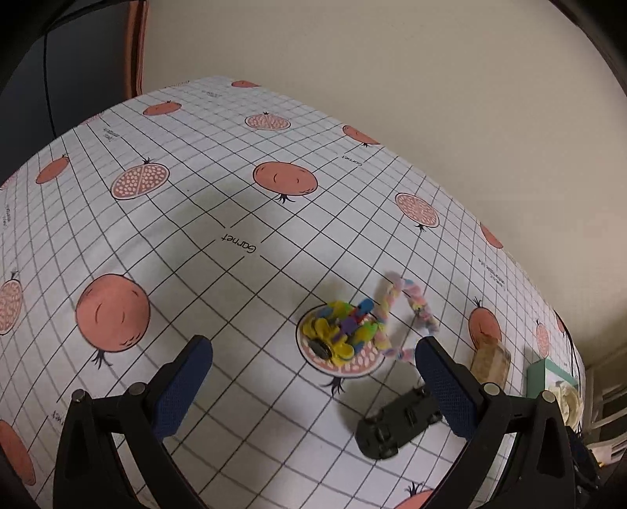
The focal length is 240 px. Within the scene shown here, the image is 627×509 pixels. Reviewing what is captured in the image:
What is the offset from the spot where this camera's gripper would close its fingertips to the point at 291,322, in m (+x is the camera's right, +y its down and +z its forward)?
(-0.015, 0.003, 0.040)

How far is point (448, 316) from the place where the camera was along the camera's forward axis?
0.708 ft

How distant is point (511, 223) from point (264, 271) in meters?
0.429

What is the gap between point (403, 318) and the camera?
0.653ft

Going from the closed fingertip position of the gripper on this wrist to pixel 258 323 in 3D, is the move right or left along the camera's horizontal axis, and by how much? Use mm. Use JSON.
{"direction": "left", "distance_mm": 38}

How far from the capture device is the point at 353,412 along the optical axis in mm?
147

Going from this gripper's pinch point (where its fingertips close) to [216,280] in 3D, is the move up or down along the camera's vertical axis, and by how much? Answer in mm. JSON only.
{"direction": "up", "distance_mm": 27}

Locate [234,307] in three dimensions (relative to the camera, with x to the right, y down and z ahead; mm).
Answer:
(-55, 27, 164)

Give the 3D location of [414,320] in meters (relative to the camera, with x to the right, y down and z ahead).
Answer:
(0.093, 0.046, 0.202)

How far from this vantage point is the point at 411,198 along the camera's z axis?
12.08 inches

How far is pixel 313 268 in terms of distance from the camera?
0.200 metres

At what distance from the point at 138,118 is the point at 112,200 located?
216 millimetres

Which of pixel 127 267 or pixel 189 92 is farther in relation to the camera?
pixel 189 92

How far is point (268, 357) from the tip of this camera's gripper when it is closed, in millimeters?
44

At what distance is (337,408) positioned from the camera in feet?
0.477

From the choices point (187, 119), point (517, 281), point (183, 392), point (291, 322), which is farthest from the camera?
point (517, 281)

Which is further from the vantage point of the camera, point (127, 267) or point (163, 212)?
point (163, 212)

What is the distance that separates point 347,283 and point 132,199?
0.226m

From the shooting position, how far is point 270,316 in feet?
0.553

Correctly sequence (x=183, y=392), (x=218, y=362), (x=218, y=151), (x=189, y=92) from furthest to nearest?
(x=189, y=92), (x=218, y=151), (x=218, y=362), (x=183, y=392)

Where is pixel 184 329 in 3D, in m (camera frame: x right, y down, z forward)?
(-0.087, 0.041, 0.145)

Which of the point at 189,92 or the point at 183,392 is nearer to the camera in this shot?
the point at 183,392

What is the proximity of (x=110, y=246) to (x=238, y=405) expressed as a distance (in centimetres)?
16.8

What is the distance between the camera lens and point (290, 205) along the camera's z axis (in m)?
0.231

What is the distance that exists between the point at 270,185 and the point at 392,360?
203 mm

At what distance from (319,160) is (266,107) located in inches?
7.17

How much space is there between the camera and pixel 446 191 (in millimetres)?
357
